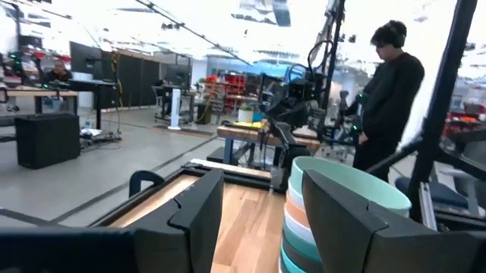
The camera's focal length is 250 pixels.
I'm teleoperating. How do I nudge the gripper in its own frame to get to the mint green bowl at (370, 186) (centimeters)? Count right and up and forward as positive. [17.3, -13.4, 21.7]
